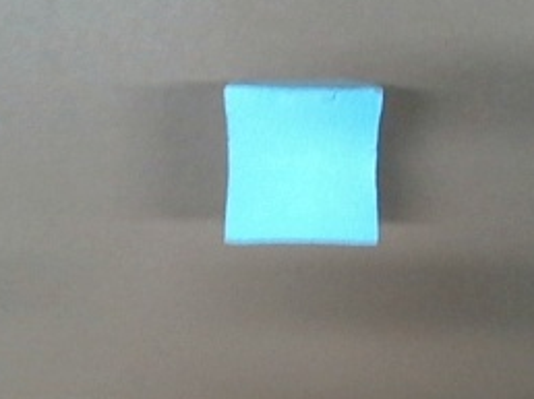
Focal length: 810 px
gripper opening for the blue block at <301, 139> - 54 mm
